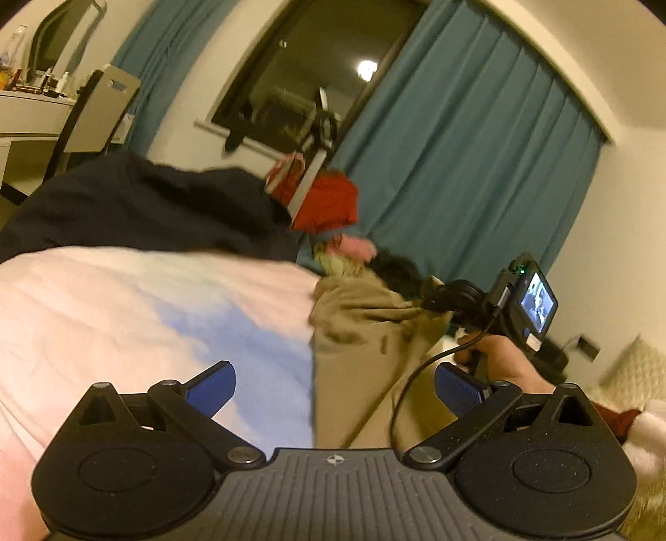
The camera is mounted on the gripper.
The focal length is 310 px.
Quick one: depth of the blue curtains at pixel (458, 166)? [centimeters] 153.2 cm
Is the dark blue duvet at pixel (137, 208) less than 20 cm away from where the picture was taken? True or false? false
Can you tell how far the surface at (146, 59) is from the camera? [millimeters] 1065 mm
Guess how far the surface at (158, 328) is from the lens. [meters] 0.269 m
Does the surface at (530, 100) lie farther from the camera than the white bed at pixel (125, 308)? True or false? true
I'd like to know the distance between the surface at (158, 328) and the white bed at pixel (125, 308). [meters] 0.043 m
